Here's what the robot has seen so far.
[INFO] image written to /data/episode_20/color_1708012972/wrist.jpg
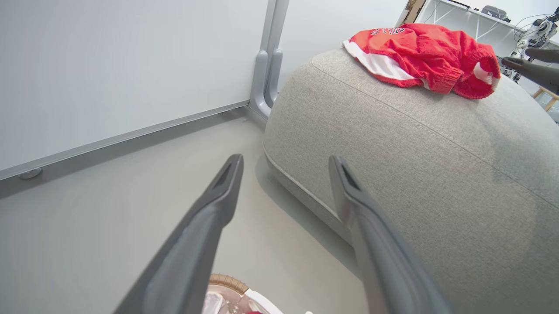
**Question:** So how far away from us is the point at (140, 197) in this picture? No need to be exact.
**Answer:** 44 centimetres

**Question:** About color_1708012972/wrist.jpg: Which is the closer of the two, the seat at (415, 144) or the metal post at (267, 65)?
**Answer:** the seat

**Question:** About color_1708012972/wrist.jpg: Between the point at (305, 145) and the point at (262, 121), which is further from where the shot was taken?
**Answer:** the point at (262, 121)

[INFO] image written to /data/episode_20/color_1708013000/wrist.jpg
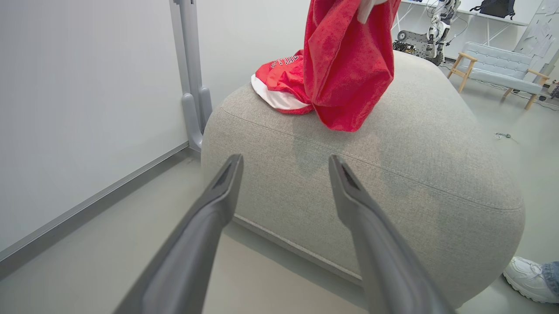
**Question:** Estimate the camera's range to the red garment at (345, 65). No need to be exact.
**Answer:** 25 centimetres

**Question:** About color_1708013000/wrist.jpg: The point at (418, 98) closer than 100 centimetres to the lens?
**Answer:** yes

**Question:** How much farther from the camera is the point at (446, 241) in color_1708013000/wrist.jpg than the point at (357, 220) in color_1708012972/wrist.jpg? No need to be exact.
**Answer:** 20 centimetres

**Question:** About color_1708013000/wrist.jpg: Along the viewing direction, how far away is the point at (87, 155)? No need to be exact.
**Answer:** 44 centimetres

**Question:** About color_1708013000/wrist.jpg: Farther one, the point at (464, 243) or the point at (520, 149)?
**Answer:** the point at (520, 149)

